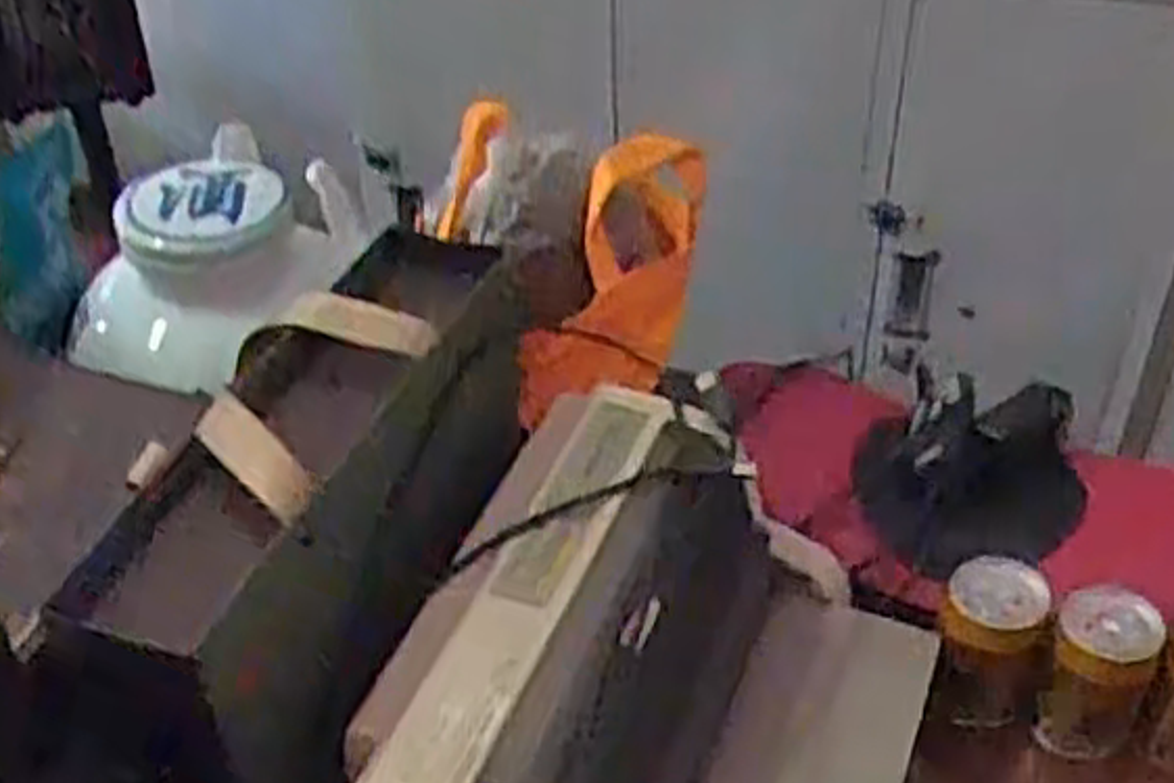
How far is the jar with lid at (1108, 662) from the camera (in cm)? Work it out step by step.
Endpoints: (1120, 587), (1077, 761)
Real size ≈ 10.9 cm
Size in the image = √((1120 − 1077)² + (761 − 587)²) = 179 px
Focal length ≈ 1410 px
Depth = focal length × real size / size in the image = 1410 × 10.9 / 179 = 85.9 cm
